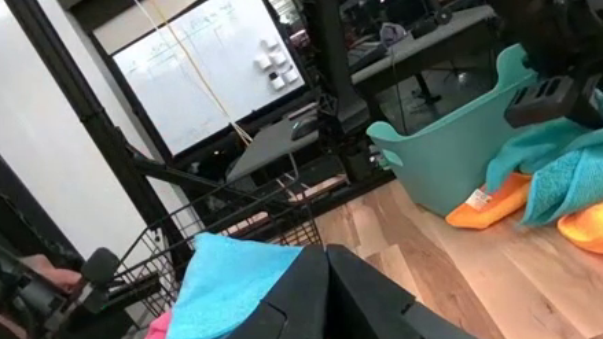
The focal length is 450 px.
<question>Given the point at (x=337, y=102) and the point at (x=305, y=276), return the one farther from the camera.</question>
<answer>the point at (x=337, y=102)</answer>
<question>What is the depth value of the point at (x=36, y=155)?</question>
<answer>289.3 centimetres</answer>
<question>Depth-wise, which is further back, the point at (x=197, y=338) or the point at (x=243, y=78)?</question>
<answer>the point at (x=243, y=78)</answer>
